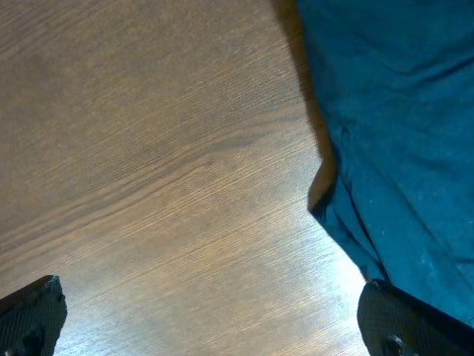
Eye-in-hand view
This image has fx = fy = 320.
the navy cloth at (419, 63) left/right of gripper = right
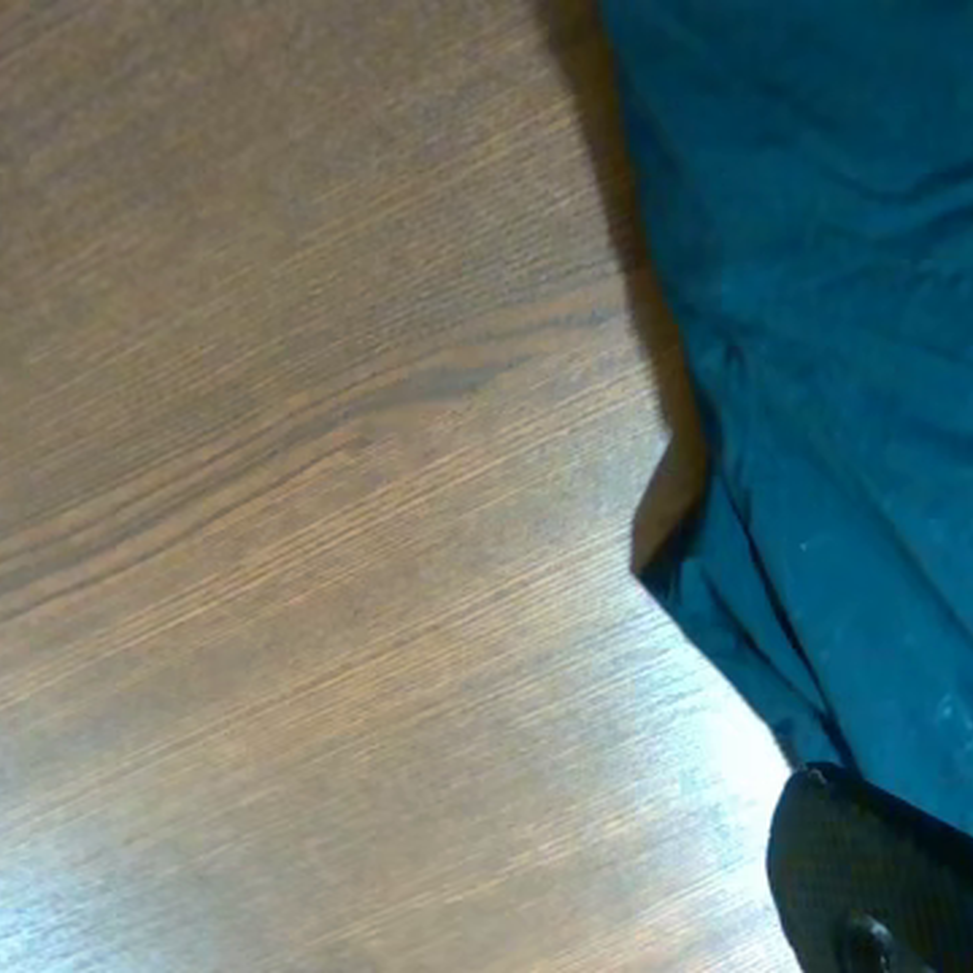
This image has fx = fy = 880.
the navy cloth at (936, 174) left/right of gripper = right
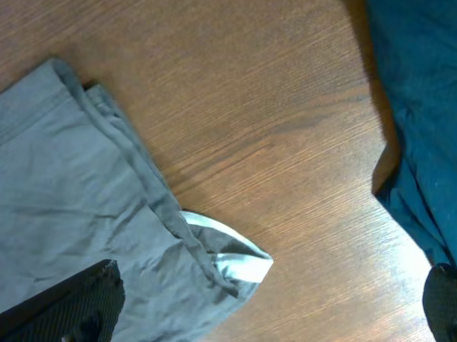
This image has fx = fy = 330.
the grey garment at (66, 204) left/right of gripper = left
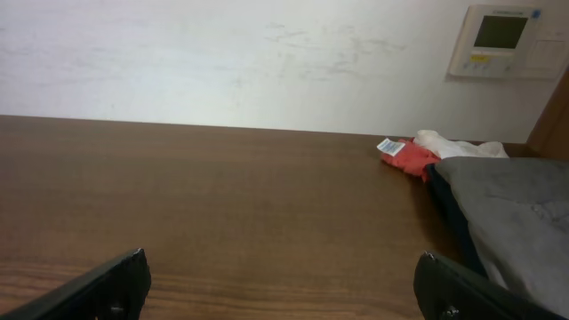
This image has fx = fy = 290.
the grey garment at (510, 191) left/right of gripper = right
